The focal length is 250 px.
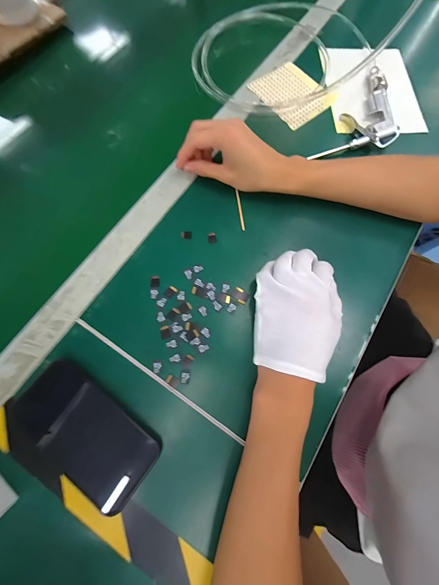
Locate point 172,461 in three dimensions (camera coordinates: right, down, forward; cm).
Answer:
(-5.5, 19.2, 31.0)

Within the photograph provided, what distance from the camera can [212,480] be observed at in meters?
0.317

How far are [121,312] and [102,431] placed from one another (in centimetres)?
12.5

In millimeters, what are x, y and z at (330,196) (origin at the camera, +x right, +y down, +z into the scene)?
(148, -132, 330)

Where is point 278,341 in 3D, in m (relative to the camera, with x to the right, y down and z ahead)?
(0.059, 0.047, 0.262)

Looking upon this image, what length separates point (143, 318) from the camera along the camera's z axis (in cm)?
30.1

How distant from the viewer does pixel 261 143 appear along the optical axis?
30.3cm

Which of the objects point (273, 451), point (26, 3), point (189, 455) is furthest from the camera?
point (26, 3)

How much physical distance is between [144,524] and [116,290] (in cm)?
24.4

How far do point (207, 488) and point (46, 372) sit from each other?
0.223 meters

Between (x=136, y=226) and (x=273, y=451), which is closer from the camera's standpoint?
(x=273, y=451)

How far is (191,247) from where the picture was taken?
1.064 ft

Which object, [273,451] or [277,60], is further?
[277,60]

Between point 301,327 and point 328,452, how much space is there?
338 millimetres

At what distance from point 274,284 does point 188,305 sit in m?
0.106

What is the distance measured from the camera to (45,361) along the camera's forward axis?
287 mm

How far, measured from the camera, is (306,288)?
10.32 inches

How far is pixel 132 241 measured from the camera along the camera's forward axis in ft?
1.052

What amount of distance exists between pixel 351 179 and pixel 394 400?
1.002 ft

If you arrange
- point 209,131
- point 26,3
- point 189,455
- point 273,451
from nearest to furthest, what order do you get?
1. point 273,451
2. point 209,131
3. point 189,455
4. point 26,3

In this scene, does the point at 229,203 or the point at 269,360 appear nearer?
the point at 269,360

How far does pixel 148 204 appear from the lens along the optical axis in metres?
0.334

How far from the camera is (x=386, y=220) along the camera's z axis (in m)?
0.347
